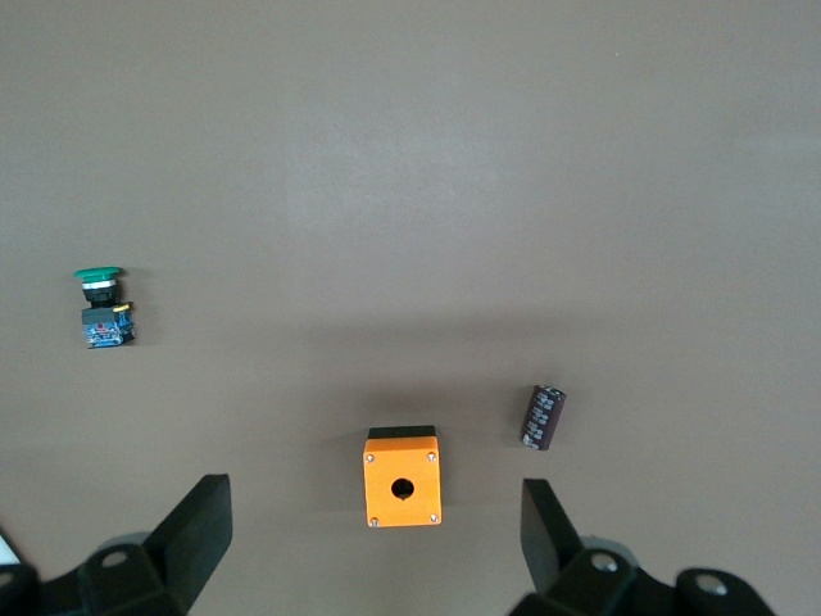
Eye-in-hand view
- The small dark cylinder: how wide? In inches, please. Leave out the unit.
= 1.3
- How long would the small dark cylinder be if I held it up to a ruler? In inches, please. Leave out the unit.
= 2.7
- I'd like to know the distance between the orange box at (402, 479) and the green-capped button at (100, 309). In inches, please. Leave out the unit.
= 13.4
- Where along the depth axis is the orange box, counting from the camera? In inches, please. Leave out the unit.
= 19.2
